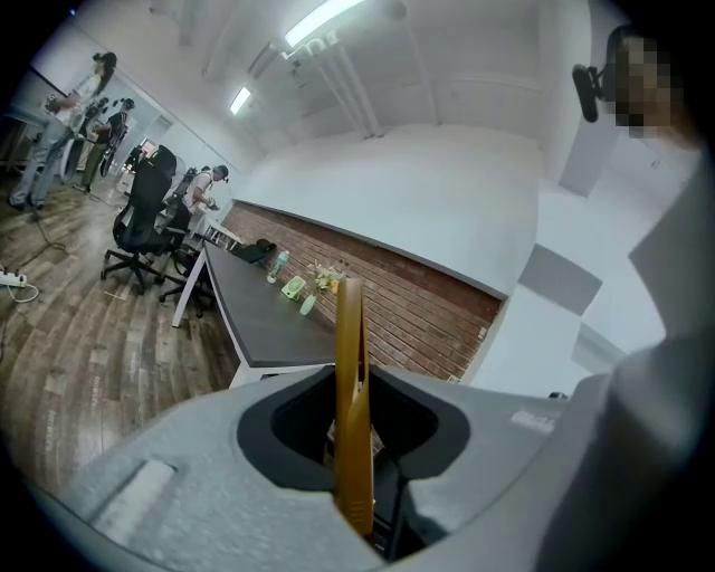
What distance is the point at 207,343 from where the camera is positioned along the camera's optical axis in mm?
1125

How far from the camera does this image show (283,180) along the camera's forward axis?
7.974ft

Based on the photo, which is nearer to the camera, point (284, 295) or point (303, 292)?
point (284, 295)

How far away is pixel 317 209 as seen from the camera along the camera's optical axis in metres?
1.65

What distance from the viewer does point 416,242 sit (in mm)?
1036

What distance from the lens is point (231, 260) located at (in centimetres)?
105.0

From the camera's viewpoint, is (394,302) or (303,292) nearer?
(394,302)

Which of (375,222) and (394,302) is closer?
(394,302)

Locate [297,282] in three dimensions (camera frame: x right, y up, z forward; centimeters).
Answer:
(-42.3, 1.3, 121.2)

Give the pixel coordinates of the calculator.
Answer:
[352,380]

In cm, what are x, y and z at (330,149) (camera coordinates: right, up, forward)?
(-37.5, 205.5, 215.2)

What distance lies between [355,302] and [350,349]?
0.103 ft

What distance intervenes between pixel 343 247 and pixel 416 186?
80.4 cm

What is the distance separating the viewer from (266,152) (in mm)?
3719

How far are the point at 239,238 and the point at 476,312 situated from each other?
3.20 meters

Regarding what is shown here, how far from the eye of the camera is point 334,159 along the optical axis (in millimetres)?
1947

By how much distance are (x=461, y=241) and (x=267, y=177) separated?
3.75 meters

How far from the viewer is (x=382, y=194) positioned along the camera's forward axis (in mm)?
1327
